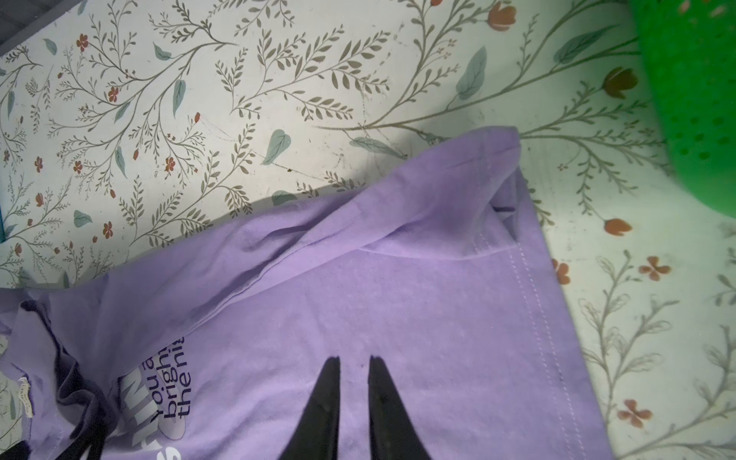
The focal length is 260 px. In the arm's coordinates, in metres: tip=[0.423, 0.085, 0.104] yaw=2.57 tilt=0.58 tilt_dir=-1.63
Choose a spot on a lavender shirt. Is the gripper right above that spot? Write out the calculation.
Lavender shirt: at (404, 270)
Going straight down, the gripper lands at: (392, 305)
Gap right in the image: about 0.009 m
Gap up in the image: about 0.023 m
Image right, in the arm's axes = (cos(yaw), sin(yaw)) = (cos(2.57), sin(2.57)) = (-0.841, 0.541)
Image up, in the arm's axes = (-sin(yaw), cos(yaw)) = (-0.541, -0.841)
Move = gap right * image right + gap up * image up = 0.009 * (-0.841, 0.541) + 0.023 * (-0.541, -0.841) = (-0.020, -0.014) m
New position = tip + move = (0.423, 0.085) + (-0.020, -0.014) = (0.403, 0.071) m
Length of the move = sqrt((-0.020)^2 + (-0.014)^2) = 0.024 m
Lined up (within 0.02 m)? 0.024 >= 0.02, so no
